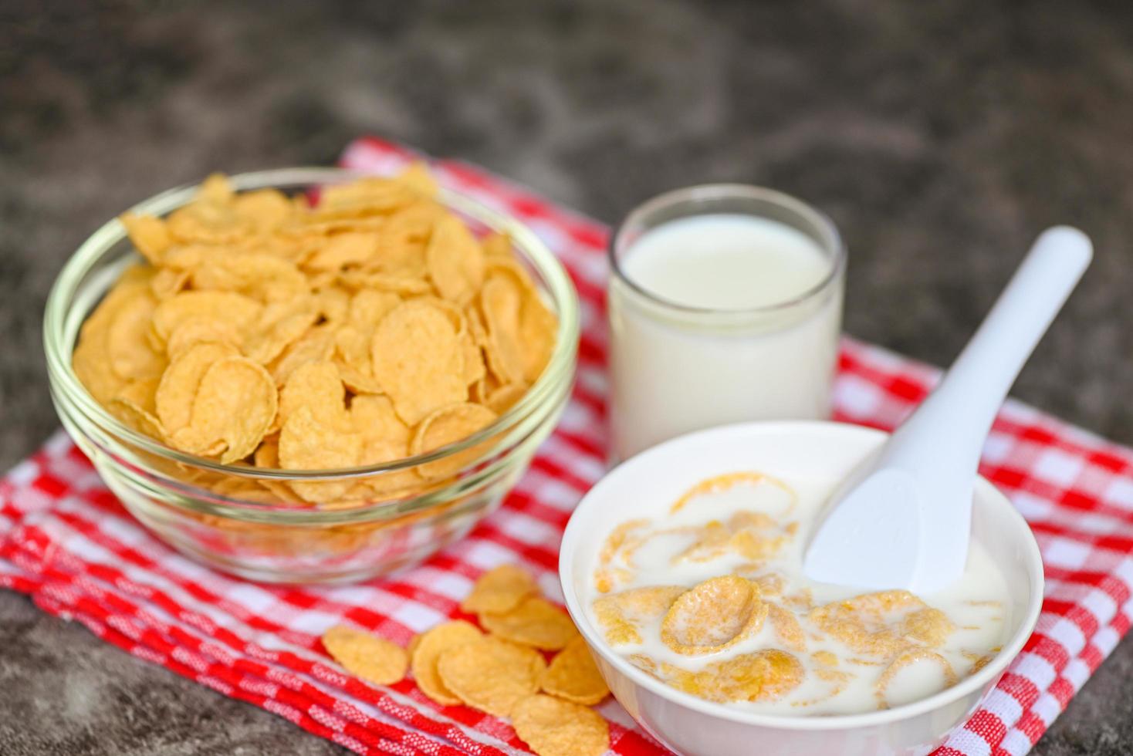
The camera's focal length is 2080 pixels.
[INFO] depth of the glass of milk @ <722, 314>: 59.2 centimeters
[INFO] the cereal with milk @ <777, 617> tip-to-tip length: 10.4 centimeters
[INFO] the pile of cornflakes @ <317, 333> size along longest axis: 13.5 centimeters
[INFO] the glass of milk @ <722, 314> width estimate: 7.8 centimeters
